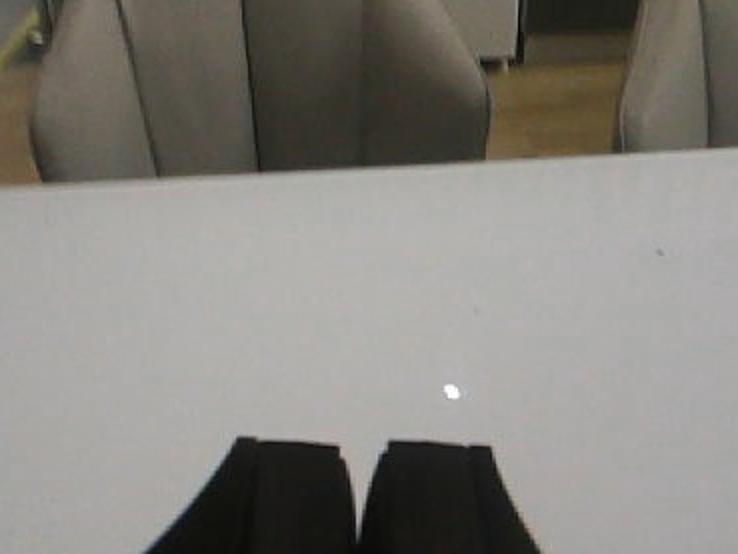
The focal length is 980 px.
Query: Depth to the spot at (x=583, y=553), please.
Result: 48.4 cm.
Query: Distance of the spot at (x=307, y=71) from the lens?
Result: 113.9 cm.
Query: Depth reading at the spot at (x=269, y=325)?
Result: 67.6 cm.
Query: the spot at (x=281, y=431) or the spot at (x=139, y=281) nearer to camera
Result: The spot at (x=281, y=431).
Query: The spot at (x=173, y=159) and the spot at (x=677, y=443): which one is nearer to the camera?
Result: The spot at (x=677, y=443).
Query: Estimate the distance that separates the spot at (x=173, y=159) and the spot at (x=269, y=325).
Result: 50.9 cm.
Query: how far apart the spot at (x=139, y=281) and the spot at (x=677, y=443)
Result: 39.9 cm.
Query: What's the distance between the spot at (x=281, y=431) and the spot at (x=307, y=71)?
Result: 65.3 cm.
